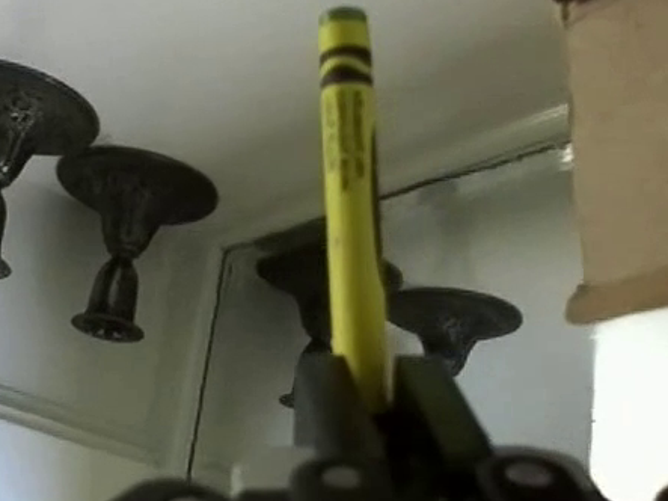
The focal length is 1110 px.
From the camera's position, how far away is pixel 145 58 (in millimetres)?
497

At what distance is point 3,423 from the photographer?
1.832 ft

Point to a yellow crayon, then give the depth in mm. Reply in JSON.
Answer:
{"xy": [349, 163], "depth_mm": 176}

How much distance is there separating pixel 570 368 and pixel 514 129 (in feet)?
1.215

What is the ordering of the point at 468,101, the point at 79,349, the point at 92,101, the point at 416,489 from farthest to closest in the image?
the point at 79,349
the point at 92,101
the point at 468,101
the point at 416,489

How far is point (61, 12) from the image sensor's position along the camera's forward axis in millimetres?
471

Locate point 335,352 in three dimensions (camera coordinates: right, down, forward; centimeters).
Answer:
(0.0, 1.5, 16.9)

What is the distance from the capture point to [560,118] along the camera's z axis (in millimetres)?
479

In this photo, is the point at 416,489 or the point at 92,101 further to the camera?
the point at 92,101

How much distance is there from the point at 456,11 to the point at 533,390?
44.0 cm

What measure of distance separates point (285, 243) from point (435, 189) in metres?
0.118

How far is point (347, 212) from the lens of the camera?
17.4cm

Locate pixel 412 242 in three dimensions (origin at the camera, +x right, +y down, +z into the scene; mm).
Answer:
(43, -5, 645)

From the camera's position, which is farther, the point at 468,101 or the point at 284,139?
the point at 284,139

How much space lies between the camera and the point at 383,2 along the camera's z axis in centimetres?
44.2

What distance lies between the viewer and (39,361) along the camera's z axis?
0.592 metres

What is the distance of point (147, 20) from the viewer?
47.0cm

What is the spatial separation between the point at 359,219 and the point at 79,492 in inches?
17.64
